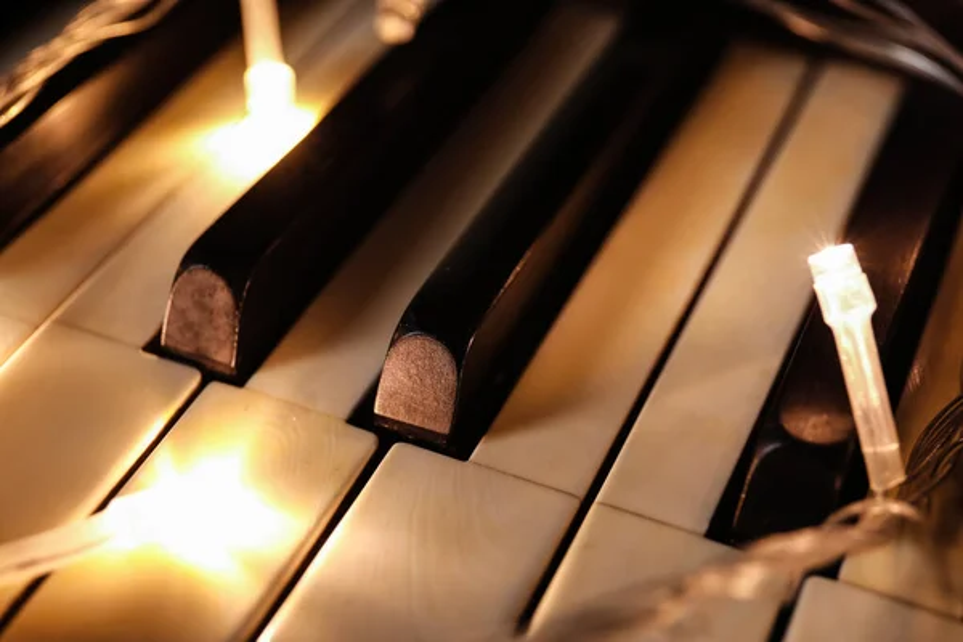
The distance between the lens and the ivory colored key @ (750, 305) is 25.9 cm.
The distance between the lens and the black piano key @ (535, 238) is 25.7 cm.
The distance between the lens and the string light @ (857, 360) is 23.6 cm.
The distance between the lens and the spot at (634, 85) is 28.5 cm.
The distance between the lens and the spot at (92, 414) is 24.4 cm.
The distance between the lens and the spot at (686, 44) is 30.0 cm.
